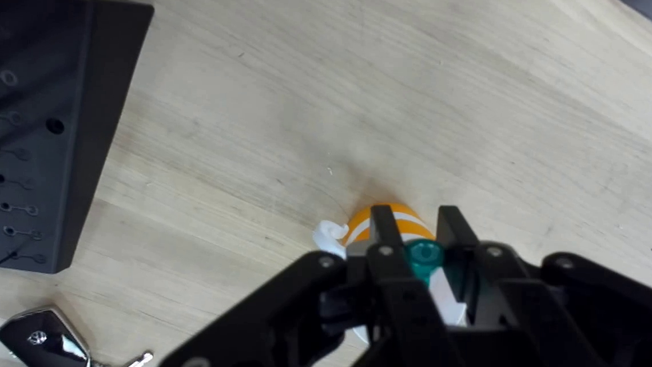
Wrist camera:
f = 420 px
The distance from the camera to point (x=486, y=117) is 29.7 centimeters.
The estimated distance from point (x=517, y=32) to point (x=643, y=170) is 15.0 centimeters.
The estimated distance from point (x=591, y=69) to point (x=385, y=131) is 15.0 centimeters.
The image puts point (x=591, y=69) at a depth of 28.8 centimeters.
